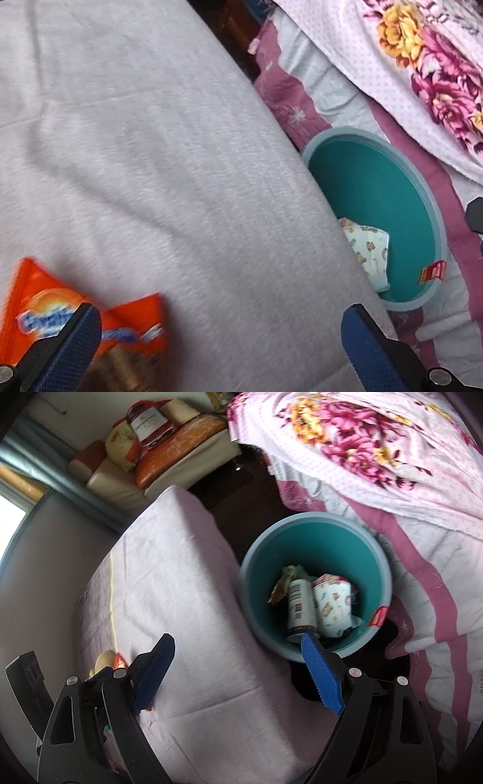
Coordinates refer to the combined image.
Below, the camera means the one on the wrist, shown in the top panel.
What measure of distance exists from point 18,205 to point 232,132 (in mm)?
169

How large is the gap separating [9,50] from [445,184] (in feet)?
1.917

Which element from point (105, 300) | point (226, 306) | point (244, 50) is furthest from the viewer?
point (244, 50)

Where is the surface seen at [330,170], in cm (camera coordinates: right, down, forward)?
(12.8, -3.8, 46.2)

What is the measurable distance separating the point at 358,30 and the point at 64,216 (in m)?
0.528

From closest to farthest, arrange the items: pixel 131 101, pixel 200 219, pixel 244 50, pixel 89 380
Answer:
pixel 89 380 → pixel 200 219 → pixel 131 101 → pixel 244 50

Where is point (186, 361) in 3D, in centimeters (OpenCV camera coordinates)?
(-3.1, 9.4, 17.0)

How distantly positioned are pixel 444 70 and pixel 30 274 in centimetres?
54.2

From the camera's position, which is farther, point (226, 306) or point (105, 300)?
point (226, 306)

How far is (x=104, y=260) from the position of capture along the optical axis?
0.183m

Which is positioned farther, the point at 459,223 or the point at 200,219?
the point at 459,223

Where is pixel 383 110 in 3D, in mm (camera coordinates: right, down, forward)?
(236, -146, 504)

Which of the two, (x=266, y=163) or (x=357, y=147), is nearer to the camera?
(x=266, y=163)

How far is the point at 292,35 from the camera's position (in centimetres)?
61.5

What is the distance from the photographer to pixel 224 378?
171mm

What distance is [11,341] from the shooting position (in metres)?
0.116

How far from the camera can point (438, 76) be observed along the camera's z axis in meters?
0.406

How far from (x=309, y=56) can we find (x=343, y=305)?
0.533m

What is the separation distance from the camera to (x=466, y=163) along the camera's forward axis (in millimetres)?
382

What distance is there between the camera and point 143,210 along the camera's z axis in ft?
0.678

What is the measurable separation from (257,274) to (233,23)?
2.962 ft

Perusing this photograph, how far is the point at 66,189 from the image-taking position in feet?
0.639

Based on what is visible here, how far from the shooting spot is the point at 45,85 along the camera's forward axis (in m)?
0.229
